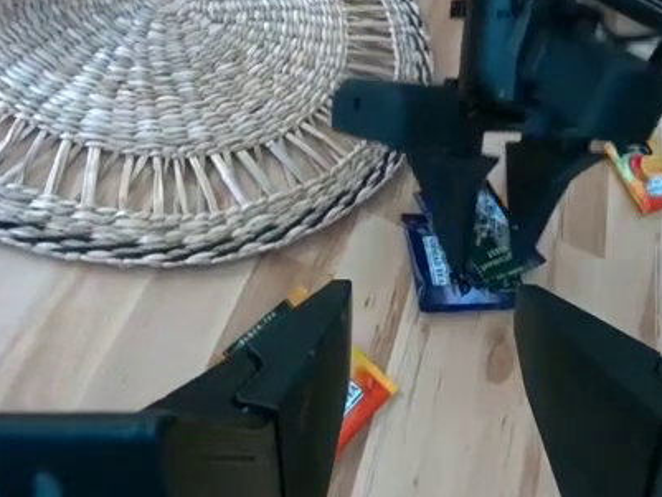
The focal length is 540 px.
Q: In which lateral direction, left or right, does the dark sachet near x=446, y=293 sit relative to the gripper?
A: The dark sachet near x=446, y=293? right.
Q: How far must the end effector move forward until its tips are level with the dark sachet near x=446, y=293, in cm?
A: Still 18.7cm.
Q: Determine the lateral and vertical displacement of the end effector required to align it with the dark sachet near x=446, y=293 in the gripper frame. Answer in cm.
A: The gripper should go 1.9cm right and 9.5cm down.
